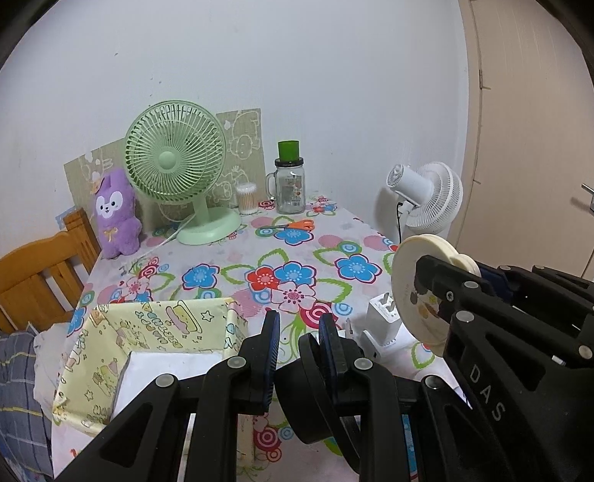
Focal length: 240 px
distance camera to the surface at (316, 72): 57.2 centimetres
the white charger located at (382, 315)/the black disc located at (307, 391) closer to camera: the black disc
Distance (the surface at (180, 368), the white charger located at (382, 315)): 25.0 centimetres
depth at the surface at (180, 368): 23.7 centimetres
the surface at (440, 229) distance from viewpoint: 69.8 centimetres
distance to the surface at (412, 283) minus distance to the surface at (215, 407): 9.8 centimetres
